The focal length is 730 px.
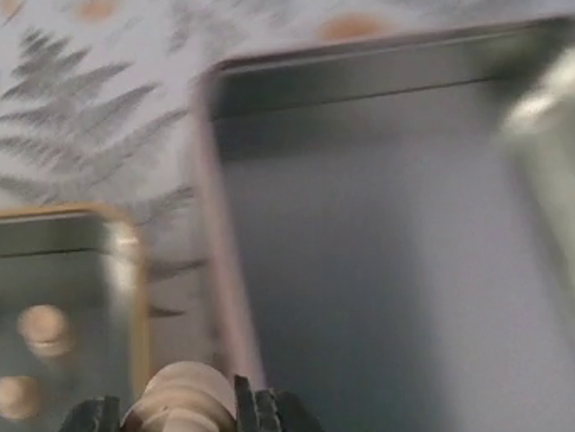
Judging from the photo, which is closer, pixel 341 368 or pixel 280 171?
pixel 341 368

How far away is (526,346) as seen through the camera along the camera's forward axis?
326mm

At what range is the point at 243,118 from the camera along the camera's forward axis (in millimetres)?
338

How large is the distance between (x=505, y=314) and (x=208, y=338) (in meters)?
0.128

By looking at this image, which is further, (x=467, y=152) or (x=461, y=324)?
(x=467, y=152)

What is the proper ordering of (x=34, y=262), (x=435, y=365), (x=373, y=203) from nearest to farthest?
(x=34, y=262)
(x=435, y=365)
(x=373, y=203)

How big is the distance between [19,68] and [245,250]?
139mm

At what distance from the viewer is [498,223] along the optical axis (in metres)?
0.345

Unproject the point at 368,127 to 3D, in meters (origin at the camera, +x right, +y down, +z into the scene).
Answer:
(0.037, -0.042, 0.348)

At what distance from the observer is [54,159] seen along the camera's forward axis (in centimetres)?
31.6

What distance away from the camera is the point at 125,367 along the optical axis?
287 millimetres

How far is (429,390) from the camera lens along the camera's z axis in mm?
311

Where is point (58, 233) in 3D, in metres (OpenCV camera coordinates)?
(-0.089, 0.007, 0.272)

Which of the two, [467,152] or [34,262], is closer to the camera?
[34,262]

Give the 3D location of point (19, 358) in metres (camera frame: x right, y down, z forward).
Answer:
(-0.107, 0.057, 0.280)

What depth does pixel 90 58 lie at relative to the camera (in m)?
0.337

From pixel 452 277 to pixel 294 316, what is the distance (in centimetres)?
7.3

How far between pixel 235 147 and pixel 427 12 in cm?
12.7

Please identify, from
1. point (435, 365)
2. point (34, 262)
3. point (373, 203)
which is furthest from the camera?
point (373, 203)

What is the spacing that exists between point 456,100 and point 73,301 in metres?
0.203

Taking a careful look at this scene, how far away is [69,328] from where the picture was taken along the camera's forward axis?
28.7cm

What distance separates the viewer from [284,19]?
0.363 m

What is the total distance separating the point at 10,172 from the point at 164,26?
0.105 m
